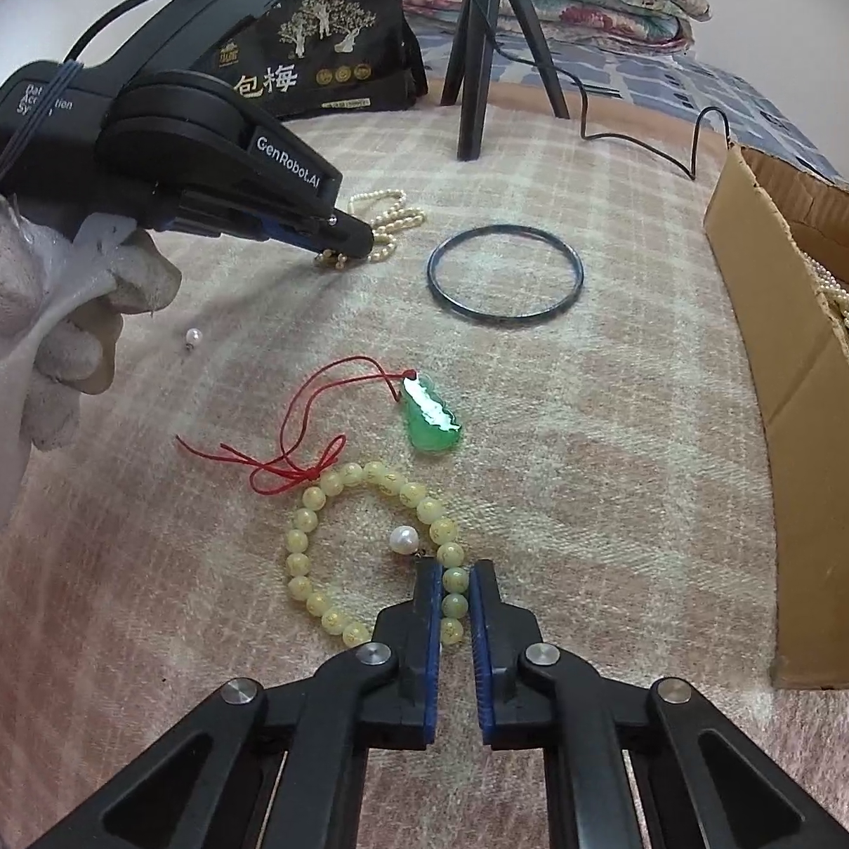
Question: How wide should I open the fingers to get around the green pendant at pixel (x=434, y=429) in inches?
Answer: 0.6

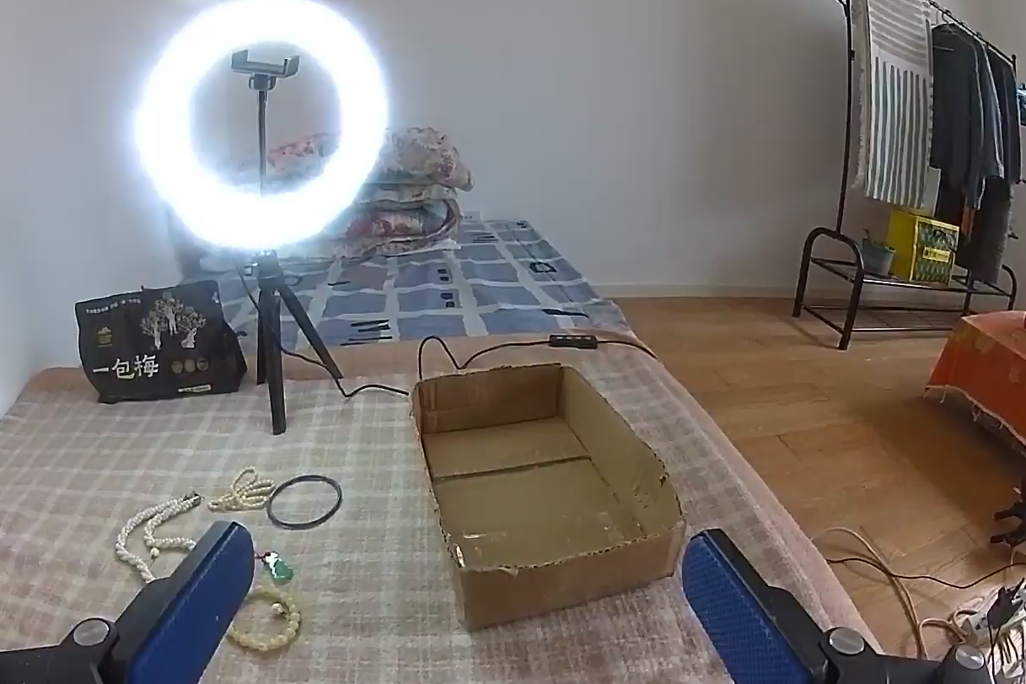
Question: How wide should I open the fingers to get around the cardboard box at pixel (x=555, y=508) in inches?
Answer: 7.4

